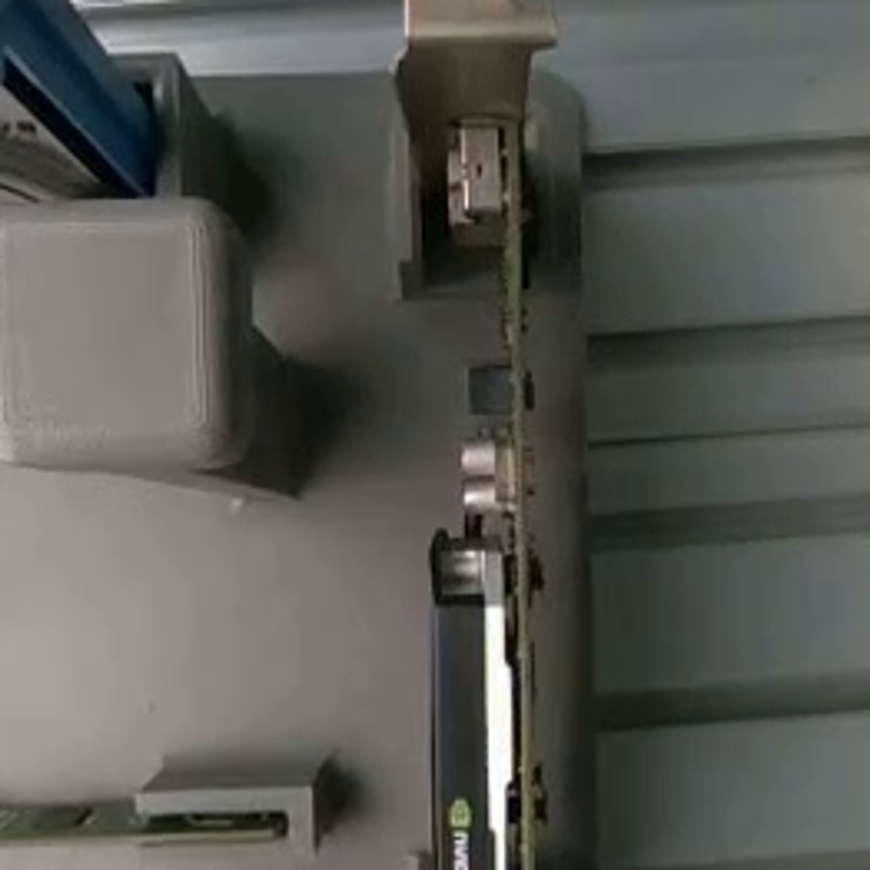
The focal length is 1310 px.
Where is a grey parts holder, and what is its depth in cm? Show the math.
Position in the image: (124, 360)
Edge pixels: (136, 204), (136, 476)
Span in pixels = 476 − 204 = 272 px
Physical span ≈ 3.0 cm
Depth = focal length × physical span / span in pixels = 1310 × 3.0 / 272 = 14.4 cm
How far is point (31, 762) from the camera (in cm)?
28.2
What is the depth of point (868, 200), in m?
0.289
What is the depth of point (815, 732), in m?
0.290
